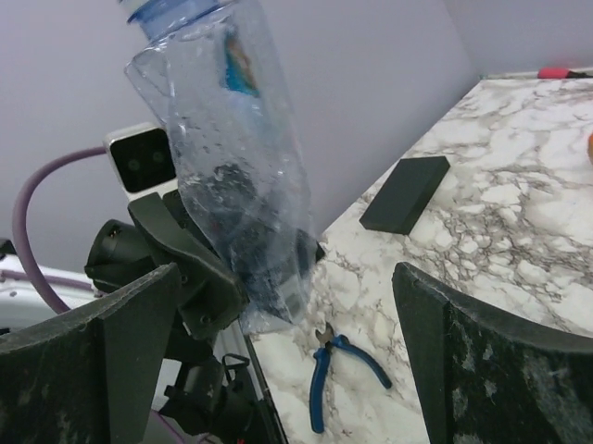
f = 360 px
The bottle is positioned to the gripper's left.
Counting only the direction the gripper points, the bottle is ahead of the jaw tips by 0.040 meters.
